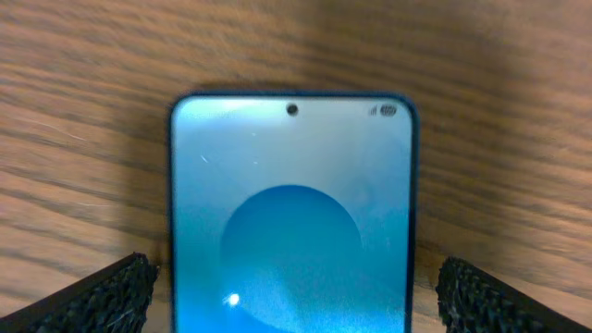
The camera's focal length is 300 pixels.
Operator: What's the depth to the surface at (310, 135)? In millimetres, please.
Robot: 90
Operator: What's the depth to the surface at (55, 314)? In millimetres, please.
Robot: 61
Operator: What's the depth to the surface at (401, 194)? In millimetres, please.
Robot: 91
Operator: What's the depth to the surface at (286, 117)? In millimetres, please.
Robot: 89
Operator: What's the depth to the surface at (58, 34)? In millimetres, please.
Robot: 95
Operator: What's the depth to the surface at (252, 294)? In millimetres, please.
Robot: 91
